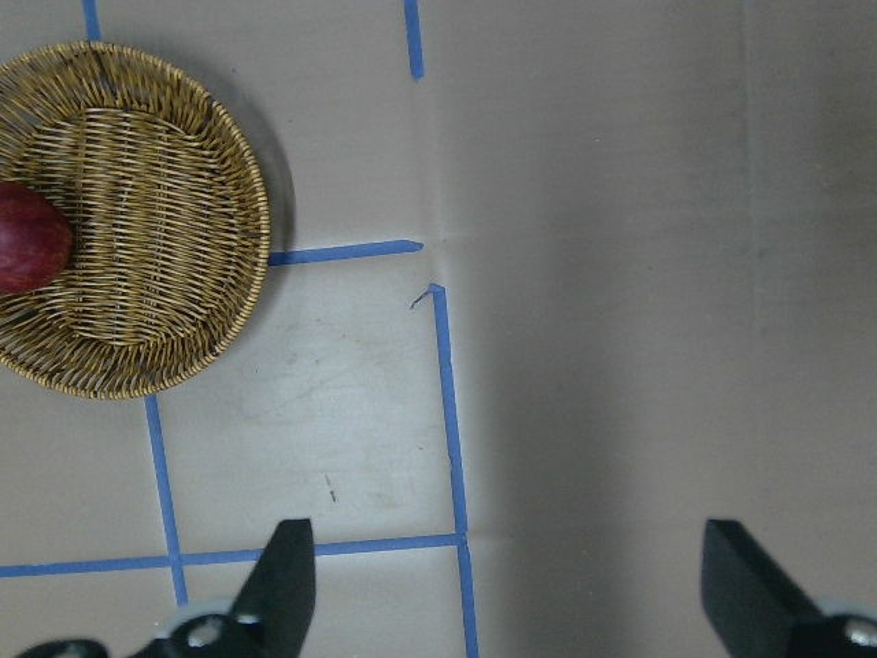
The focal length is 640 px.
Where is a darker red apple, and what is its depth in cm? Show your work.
Location: (34, 229)
Opposite edges: (36, 192), (36, 288)
Apparent size = 288 - 192 = 96 px
Real size ≈ 6.6 cm
Distance = focal length * real size / apparent size = 640 * 6.6 / 96 = 44.0 cm
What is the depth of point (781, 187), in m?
0.469
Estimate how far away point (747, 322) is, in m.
0.486
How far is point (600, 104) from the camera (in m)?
0.461
